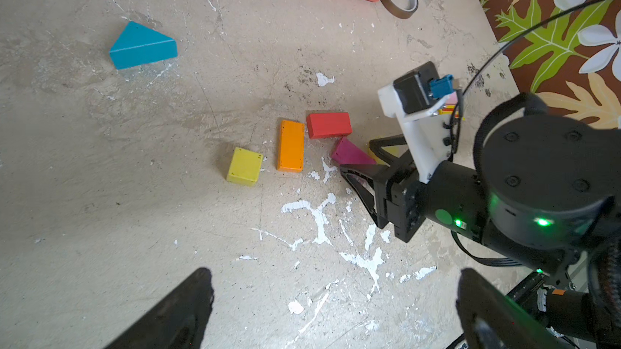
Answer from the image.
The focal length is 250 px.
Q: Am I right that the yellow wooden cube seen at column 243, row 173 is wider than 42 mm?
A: No
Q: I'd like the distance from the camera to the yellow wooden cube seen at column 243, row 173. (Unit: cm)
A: 26 cm
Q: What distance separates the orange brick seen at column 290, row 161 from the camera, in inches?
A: 12 in
